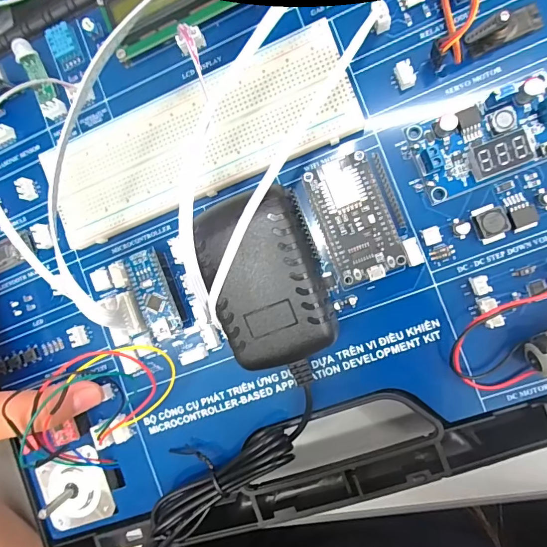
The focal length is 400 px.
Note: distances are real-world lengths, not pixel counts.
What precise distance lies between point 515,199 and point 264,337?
13.2 centimetres

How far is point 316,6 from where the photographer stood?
197 mm

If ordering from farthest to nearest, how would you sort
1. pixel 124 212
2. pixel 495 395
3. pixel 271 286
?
pixel 124 212 → pixel 495 395 → pixel 271 286

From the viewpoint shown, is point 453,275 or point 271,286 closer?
point 271,286

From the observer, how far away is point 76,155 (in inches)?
8.10

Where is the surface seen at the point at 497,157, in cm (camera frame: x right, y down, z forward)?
(10.1, -5.2, 17.8)

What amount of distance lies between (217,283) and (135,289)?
0.181 feet

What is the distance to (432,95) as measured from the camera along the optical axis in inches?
7.45

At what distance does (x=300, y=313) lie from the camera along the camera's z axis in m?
0.168

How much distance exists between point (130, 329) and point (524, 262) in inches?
7.71

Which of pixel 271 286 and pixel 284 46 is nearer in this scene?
pixel 271 286

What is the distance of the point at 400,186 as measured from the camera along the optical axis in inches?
7.60

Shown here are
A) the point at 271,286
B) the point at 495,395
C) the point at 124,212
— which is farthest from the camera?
the point at 124,212

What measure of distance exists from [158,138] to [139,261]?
6.3 cm

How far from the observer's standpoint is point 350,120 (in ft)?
0.622

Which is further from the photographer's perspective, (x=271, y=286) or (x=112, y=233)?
(x=112, y=233)

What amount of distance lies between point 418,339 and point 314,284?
64 millimetres

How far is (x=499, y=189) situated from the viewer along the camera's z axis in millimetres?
185

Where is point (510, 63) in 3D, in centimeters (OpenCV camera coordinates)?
(11.0, -9.7, 18.3)

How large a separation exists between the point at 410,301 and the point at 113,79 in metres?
0.195

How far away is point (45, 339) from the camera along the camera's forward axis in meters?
0.227

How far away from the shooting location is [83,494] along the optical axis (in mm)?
221

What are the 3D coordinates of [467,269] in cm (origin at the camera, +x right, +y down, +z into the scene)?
(9.2, -0.2, 18.8)
